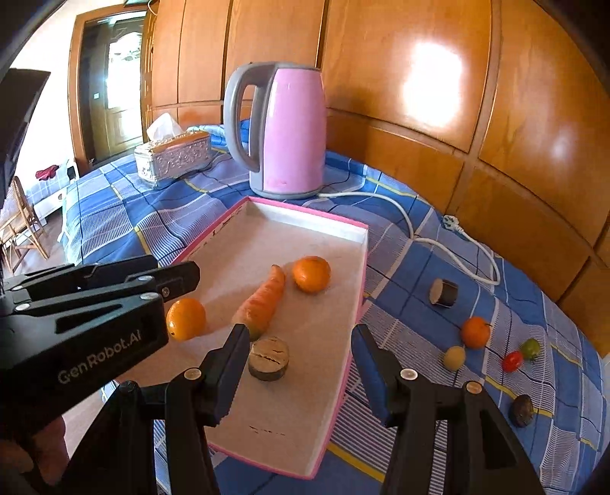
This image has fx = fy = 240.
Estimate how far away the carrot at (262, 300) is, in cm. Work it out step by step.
True span ≈ 2.5 cm
Opposite edges: (253, 293), (275, 311)
Span in pixels = √((275 − 253)² + (311 − 293)²) = 28 px
Depth = focal length × true span / span in pixels = 240 × 2.5 / 28 = 21.4 cm
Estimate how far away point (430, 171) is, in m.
0.399
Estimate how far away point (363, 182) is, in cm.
48.0
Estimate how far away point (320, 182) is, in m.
0.407
